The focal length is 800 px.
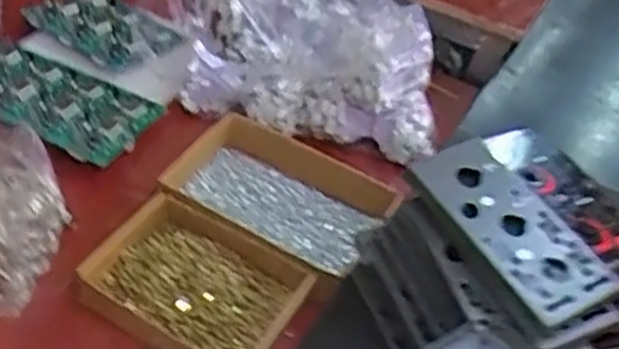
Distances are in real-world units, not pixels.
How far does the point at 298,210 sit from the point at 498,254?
289mm

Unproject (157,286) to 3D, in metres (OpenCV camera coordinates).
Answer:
(-0.134, 0.099, 0.698)

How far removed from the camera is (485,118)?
90.2cm

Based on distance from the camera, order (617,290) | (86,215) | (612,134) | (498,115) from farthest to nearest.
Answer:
(612,134), (498,115), (86,215), (617,290)

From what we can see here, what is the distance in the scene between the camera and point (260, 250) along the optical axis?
736mm

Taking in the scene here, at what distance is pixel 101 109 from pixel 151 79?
72mm

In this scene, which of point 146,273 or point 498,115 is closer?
point 146,273

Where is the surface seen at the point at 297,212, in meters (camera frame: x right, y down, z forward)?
(-0.013, 0.038, 0.819)

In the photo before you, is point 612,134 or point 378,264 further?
point 612,134

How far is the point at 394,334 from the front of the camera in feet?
2.169

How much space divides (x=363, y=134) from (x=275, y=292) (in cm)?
25.7

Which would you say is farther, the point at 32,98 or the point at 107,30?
the point at 107,30

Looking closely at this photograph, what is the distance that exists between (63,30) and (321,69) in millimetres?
326

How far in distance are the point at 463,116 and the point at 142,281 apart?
17.82 inches

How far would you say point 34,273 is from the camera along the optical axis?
69.7 cm

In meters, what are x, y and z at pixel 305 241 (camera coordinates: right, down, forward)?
(-0.004, 0.066, 0.792)

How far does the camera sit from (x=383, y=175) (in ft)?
2.800

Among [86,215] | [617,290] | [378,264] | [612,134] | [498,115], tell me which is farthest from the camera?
[612,134]

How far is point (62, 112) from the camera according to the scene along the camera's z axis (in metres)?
0.844

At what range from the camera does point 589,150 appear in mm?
985

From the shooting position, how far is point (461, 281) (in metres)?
0.585

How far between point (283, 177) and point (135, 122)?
17.5cm

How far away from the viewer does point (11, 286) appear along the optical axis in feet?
2.267
